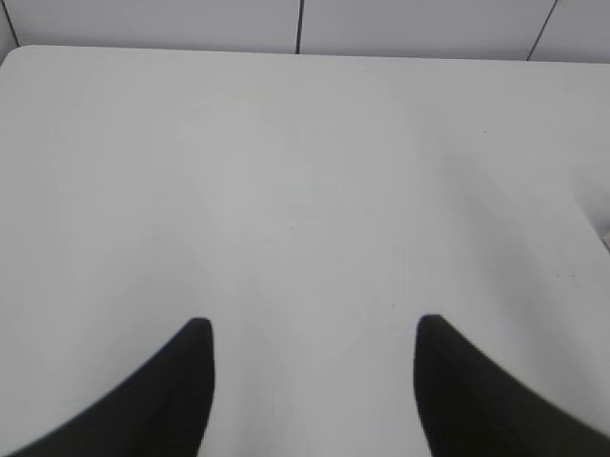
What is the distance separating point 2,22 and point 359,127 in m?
0.45

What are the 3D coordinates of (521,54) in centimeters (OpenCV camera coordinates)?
(32.0, -23.4, 70.0)

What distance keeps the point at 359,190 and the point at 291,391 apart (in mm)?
217

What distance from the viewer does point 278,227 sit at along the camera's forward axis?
1.433 ft

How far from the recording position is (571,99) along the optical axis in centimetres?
62.3

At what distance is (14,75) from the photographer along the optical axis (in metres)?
0.57

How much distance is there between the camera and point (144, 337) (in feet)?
1.16

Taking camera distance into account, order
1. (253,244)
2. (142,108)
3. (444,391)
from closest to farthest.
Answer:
(444,391), (253,244), (142,108)

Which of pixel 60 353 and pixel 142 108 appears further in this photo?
pixel 142 108

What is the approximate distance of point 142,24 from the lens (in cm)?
60.9

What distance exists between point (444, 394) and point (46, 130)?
518 mm

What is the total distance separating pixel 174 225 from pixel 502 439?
38.6cm

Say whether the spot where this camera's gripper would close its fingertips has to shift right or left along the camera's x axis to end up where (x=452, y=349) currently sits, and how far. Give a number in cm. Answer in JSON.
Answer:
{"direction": "right", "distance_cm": 2.8}

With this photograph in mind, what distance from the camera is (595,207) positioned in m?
0.49

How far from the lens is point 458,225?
0.46 meters

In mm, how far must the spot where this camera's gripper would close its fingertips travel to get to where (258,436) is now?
229

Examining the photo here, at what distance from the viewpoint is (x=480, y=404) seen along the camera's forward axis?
0.267ft

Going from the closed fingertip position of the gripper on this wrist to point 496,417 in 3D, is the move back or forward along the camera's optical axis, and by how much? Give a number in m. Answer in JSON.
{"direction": "back", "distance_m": 0.044}

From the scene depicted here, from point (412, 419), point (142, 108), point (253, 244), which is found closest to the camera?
point (412, 419)

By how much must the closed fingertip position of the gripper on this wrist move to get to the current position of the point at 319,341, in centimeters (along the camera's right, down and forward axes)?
(0.9, 6.4, 24.3)

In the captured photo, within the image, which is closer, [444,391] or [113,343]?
[444,391]

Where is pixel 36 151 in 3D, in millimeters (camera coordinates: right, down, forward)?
(-271, -62, 478)

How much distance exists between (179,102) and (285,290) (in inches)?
11.20

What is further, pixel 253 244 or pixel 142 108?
pixel 142 108

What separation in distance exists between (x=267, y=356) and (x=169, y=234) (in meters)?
0.14

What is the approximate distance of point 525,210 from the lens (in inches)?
18.75

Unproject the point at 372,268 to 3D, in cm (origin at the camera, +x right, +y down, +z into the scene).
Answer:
(5.9, 4.9, 41.3)
